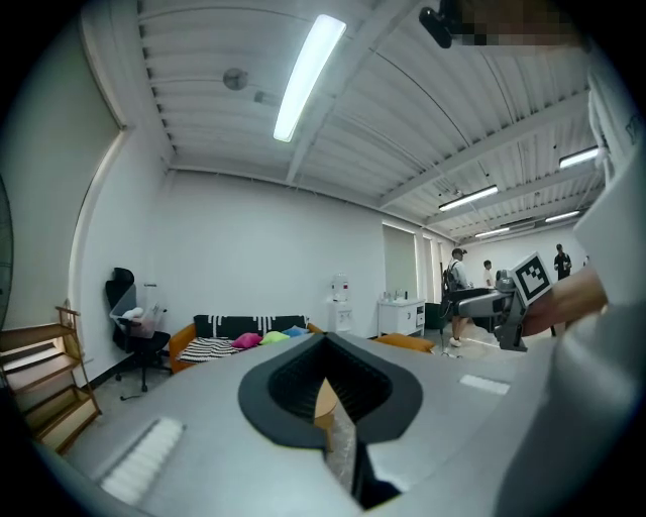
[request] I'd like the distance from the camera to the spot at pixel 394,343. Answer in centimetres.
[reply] Around 130.5 cm.
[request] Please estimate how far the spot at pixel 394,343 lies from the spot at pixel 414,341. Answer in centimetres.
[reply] Around 19.7 cm.
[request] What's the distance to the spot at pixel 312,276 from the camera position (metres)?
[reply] Around 2.362 m.
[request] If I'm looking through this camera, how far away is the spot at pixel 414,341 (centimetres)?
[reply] Around 123.7 cm.
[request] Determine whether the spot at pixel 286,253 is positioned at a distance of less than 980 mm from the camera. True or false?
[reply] False.
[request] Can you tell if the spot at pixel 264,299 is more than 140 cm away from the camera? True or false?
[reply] True.
